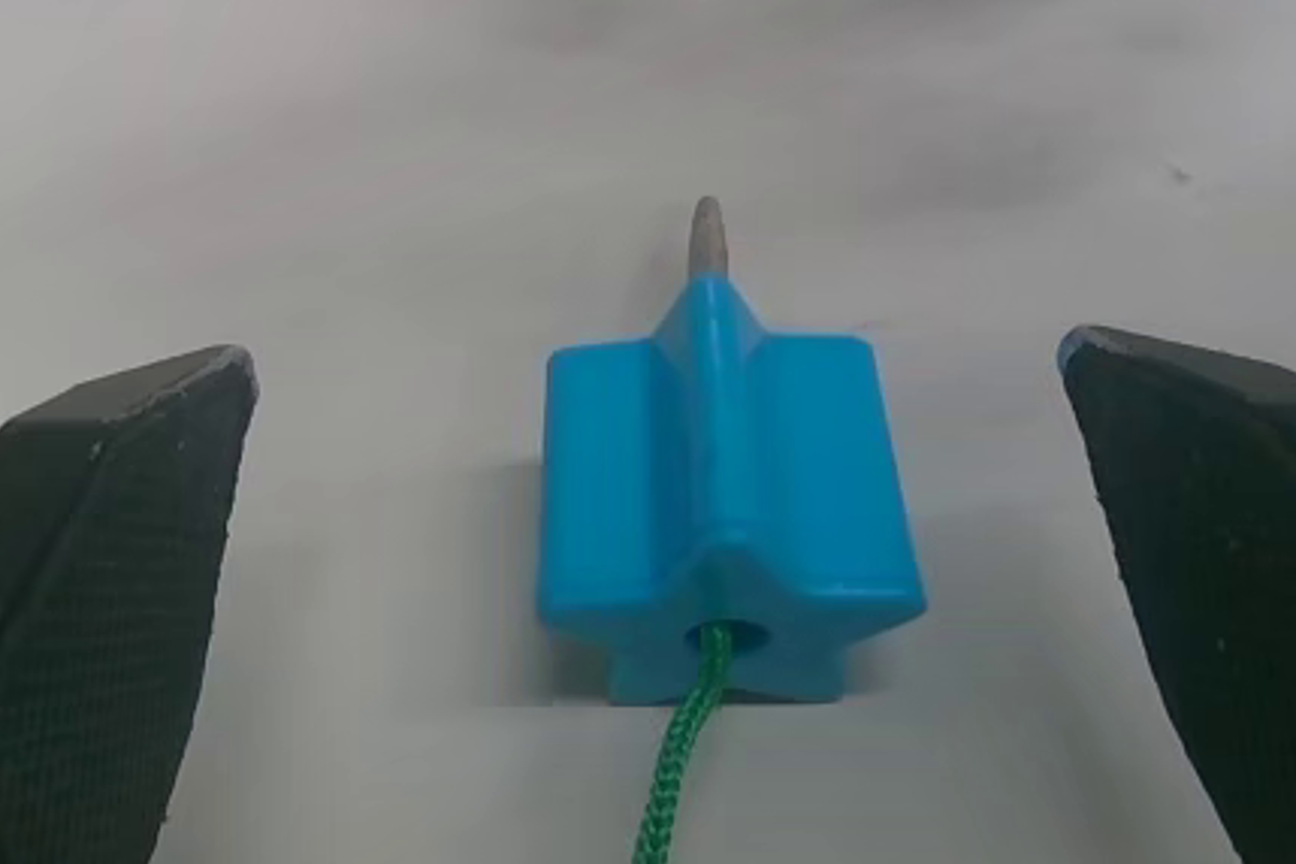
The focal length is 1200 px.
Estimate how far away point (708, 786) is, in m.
0.11
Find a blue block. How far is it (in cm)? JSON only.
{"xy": [723, 484], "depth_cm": 9.8}
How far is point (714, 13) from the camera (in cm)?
18.6
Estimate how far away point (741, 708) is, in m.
0.11
